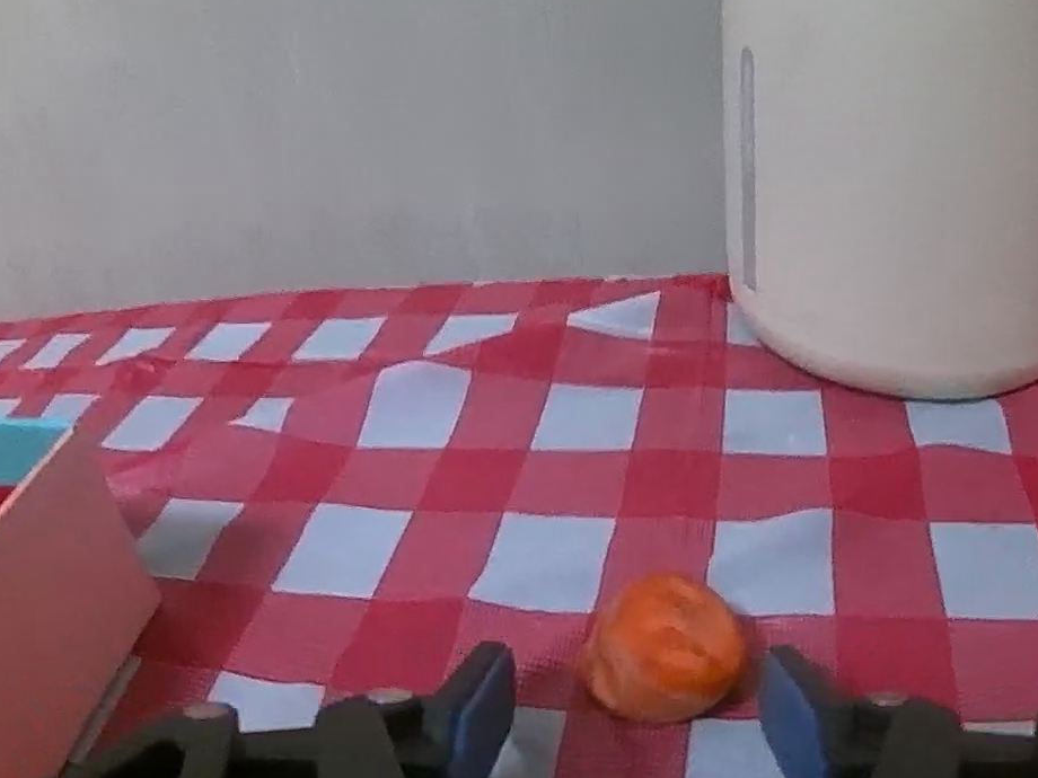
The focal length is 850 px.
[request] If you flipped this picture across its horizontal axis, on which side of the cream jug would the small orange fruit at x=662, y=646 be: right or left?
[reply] Left
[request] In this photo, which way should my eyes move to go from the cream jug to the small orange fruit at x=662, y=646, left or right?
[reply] Left
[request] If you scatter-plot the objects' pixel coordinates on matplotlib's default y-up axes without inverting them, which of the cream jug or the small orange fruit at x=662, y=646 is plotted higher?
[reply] The small orange fruit
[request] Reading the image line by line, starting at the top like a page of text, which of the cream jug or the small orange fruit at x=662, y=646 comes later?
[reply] The small orange fruit
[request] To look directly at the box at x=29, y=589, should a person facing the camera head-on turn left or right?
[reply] Right
